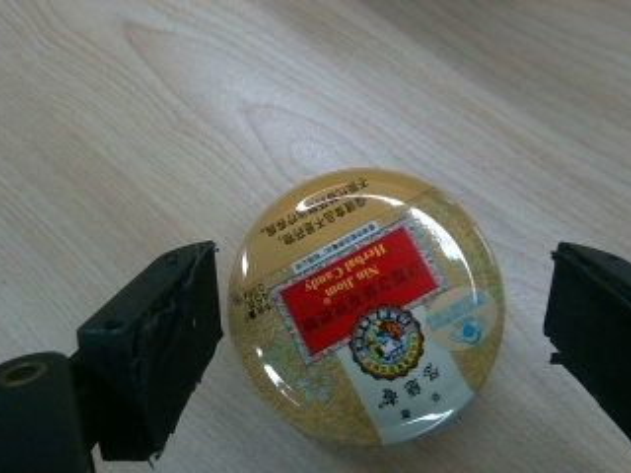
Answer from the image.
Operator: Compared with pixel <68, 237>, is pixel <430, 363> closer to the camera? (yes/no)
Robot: Yes.
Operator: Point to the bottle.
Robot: I can't find the bottle in this picture.
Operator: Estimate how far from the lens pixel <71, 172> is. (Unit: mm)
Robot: ~154 millimeters.
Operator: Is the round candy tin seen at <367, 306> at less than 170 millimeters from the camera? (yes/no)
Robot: Yes.
